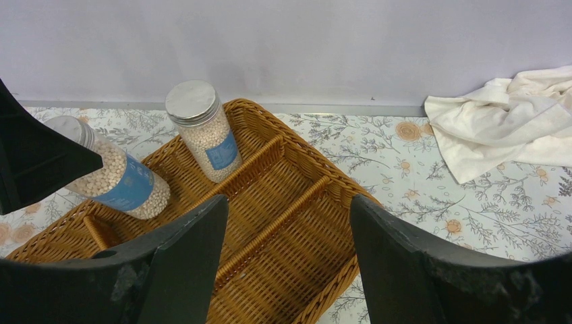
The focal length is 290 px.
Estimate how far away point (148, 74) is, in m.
0.494
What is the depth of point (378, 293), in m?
0.101
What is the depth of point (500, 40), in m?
0.396
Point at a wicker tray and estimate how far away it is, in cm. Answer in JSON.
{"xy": [289, 269], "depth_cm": 36.8}
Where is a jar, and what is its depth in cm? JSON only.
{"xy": [124, 185], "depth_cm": 29.9}
